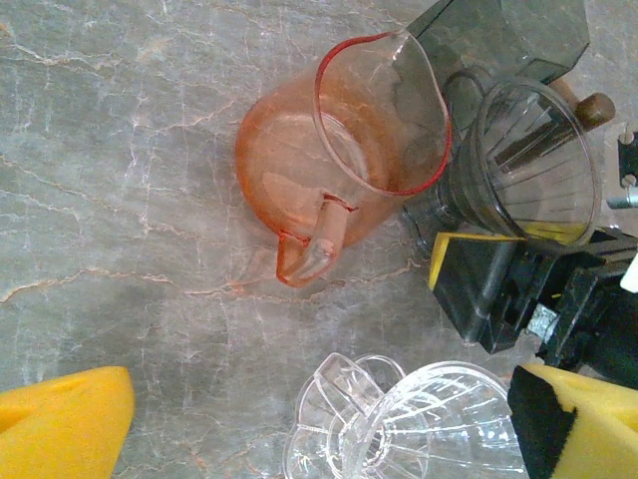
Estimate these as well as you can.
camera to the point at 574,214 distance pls 24.0 centimetres from the camera.
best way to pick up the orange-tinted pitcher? Grip it gently by the handle and keep it upright, since it may be breakable.
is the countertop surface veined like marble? Yes, it's veined.
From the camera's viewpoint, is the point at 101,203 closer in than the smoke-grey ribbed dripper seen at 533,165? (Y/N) Y
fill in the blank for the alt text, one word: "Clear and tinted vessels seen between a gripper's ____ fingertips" Yellow
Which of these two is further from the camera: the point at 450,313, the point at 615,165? The point at 450,313 sits farther back.
